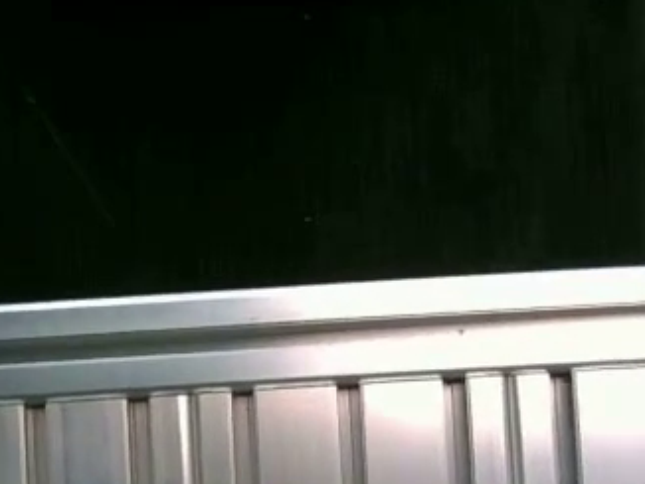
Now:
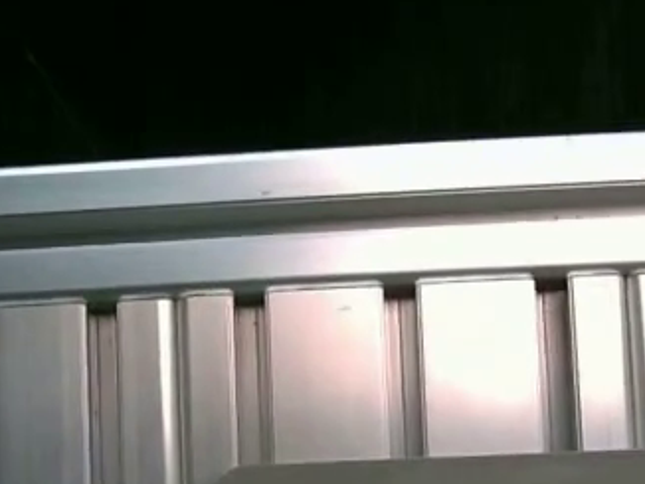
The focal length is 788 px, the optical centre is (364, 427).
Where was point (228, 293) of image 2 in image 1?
[227, 390]
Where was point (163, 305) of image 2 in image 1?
[181, 399]
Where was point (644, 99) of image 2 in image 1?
[598, 134]
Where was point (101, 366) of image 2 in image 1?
[138, 442]
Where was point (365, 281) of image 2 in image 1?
[323, 381]
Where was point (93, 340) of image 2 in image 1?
[132, 422]
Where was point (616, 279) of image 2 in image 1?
[500, 377]
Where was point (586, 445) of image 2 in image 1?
out of view
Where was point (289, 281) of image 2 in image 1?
[270, 382]
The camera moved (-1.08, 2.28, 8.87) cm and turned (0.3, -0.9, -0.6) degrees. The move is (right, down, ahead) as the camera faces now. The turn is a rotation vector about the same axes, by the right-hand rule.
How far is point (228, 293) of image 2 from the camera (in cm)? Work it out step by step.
In image 1: (227, 390)
Lens distortion: small
Corrected for the turn = (227, 390) rotated by (-0.3, 0.9, 0.6) degrees = (240, 393)
Shift in y = 393 - 293 = 100 px
Pixels from centre = 393 - 427 = -34 px
Depth = (focal length * move down - pixels from centre * move ahead) / shift = (788 * 2.28 - (-34) * 8.87) / 100 = (1796.64 - (-301.58)) / 100 = 2098.22 / 100 = 21.0 cm
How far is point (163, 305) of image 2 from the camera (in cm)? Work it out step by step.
In image 1: (181, 399)
Lens distortion: small
Corrected for the turn = (181, 399) rotated by (-0.3, 0.9, 0.6) degrees = (194, 401)
Shift in y = 401 - 305 = 96 px
Pixels from centre = 401 - 427 = -26 px
Depth = (focal length * move down - pixels from centre * move ahead) / shift = (788 * 2.28 - (-26) * 8.87) / 96 = (1796.64 - (-230.62)) / 96 = 2027.26 / 96 = 21.1 cm
